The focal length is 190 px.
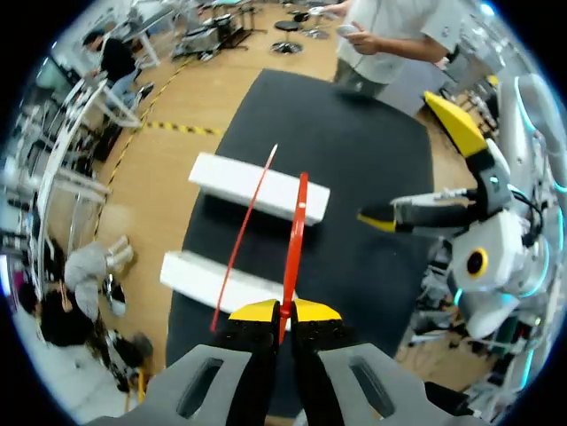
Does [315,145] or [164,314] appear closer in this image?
[315,145]

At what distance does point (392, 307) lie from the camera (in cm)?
43.3

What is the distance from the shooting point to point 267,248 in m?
0.435

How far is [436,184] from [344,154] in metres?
1.578

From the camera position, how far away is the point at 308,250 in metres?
0.441

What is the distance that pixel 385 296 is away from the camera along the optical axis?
1.432 ft

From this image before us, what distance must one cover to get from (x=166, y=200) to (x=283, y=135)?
114.9 cm

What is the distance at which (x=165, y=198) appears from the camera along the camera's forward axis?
1.199 metres

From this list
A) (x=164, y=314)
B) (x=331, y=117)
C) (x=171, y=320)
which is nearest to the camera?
(x=171, y=320)

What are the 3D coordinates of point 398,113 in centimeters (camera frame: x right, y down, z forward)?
(41.6, -40.0, 53.5)

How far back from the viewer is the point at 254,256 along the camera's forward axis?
43.0 centimetres

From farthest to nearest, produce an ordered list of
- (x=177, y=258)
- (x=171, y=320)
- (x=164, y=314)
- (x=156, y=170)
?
1. (x=156, y=170)
2. (x=164, y=314)
3. (x=171, y=320)
4. (x=177, y=258)

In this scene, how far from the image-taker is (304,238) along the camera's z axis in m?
0.445

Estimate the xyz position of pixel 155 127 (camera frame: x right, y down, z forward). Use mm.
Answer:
(-1248, -867, 1285)

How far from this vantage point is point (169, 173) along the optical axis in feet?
4.031

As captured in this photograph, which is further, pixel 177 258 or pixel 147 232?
pixel 147 232

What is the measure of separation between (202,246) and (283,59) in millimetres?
2120

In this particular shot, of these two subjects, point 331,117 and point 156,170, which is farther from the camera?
point 156,170

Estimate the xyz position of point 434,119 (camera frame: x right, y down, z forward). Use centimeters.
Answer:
(181.3, -123.7, 153.7)

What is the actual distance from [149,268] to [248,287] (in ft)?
4.241

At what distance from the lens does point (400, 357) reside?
106.9 centimetres

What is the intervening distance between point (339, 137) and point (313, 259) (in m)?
0.351

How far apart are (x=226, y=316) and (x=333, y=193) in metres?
0.413
